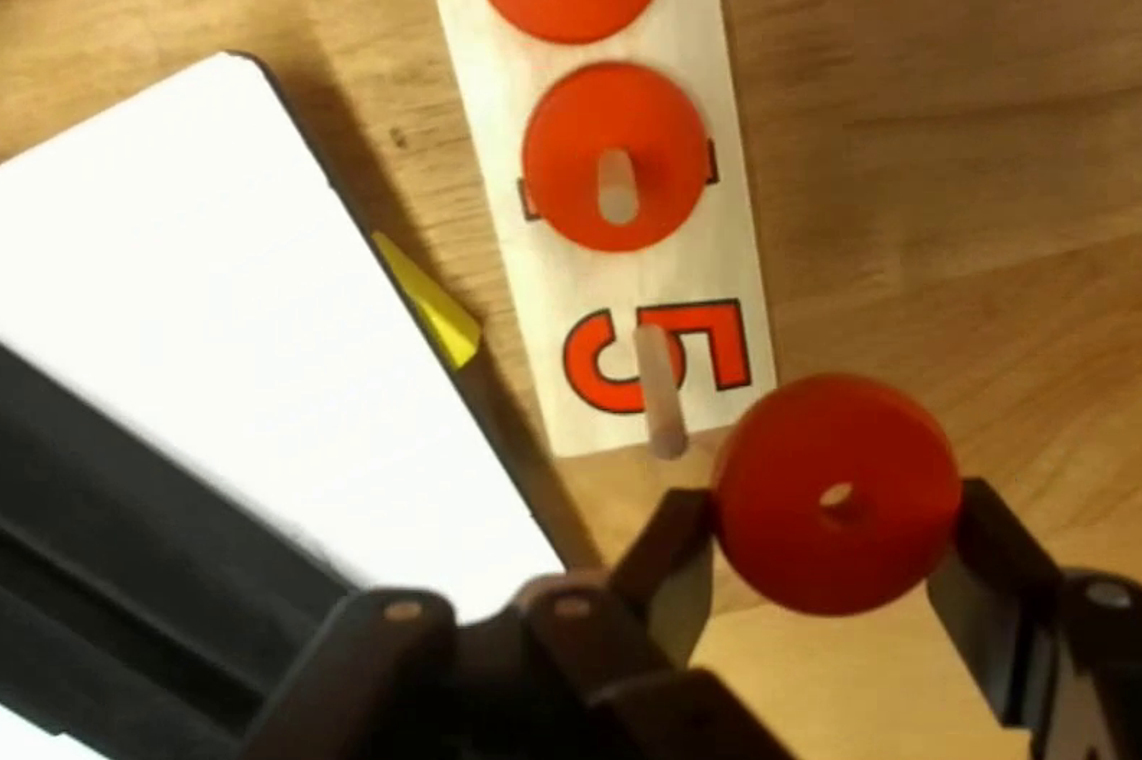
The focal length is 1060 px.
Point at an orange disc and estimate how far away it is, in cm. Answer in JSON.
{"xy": [837, 488], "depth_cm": 15.3}
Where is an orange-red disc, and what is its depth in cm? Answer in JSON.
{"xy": [614, 107], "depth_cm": 20.1}
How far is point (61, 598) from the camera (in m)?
0.226
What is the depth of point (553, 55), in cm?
20.6
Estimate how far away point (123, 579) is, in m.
0.221
